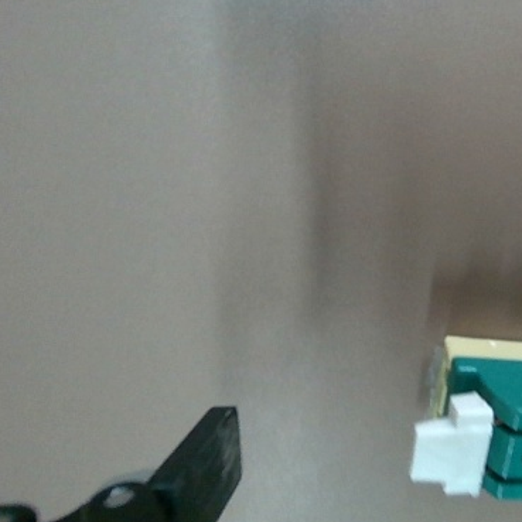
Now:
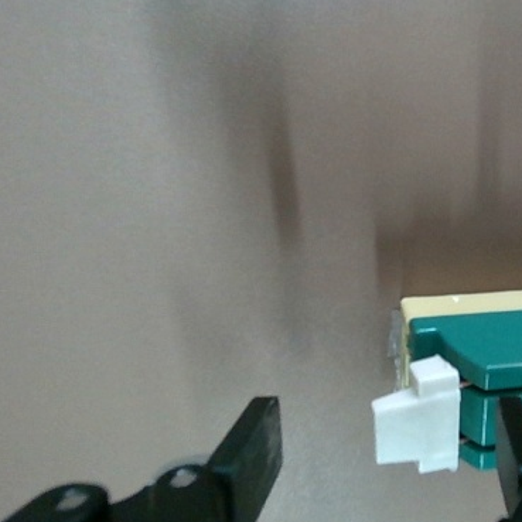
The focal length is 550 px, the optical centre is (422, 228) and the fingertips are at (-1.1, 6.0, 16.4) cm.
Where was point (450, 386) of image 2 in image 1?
[484, 422]
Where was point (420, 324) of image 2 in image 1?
[462, 363]
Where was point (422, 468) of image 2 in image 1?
[447, 490]
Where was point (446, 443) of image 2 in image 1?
[472, 471]
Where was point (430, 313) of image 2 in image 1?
[472, 354]
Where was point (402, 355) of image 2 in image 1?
[439, 387]
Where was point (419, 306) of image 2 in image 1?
[461, 346]
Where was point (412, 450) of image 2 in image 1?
[442, 473]
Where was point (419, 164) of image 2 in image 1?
[478, 218]
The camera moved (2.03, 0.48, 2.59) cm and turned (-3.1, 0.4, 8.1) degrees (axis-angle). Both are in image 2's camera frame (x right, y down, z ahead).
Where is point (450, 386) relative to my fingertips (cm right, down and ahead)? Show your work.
Same point in image 1: (484, 422)
Lens distortion: small
Without the rotation = (484, 422) rotated by (3.1, -0.4, -8.1) degrees = (503, 379)
Disparity in x = 503 − 450 = 53 px
Pixels from centre = 503 − 422 = 81 px
Depth = (focal length × move right − pixels from centre × move ahead) / disparity = (550 × 2.03 − 81 × 2.59) / 53 = (1116.5 − 209.79) / 53 = 906.71 / 53 = 17.1 cm
Right of the camera = (x − centre x) × depth / focal length = (450 − 422) × 17.1 / 550 = 0.9 cm
Down from the camera = (y − centre y) × depth / focal length = (386 − 228) × 17.1 / 550 = 4.9 cm
From the fingertips = (right, down, depth) − fingertips = (0.9, 4.9, 17.1) − (-1.1, 6.0, 16.4) = (2.0, -1.1, 0.7) cm
Would the fingertips close on that exact spot? maybe
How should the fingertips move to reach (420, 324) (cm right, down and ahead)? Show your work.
Same point in image 1: (462, 363)
Lens distortion: small
Without the rotation = (462, 363) rotated by (3.1, -0.4, -8.1) degrees = (474, 325)
Disparity in x = 474 − 420 = 54 px
Pixels from centre = 474 − 422 = 52 px
Depth = (focal length × move right − pixels from centre × move ahead) / disparity = (550 × 2.03 − 52 × 2.59) / 54 = (1116.5 − 134.68) / 54 = 981.82 / 54 = 18.2 cm
Right of the camera = (x − centre x) × depth / focal length = (420 − 422) × 18.2 / 550 = -0.1 cm
Down from the camera = (y − centre y) × depth / focal length = (324 − 228) × 18.2 / 550 = 3.2 cm
From the fingertips = (right, down, depth) − fingertips = (-0.1, 3.2, 18.2) − (-1.1, 6.0, 16.4) = (1.0, -2.8, 1.8) cm
Would the fingertips close on that exact spot? no
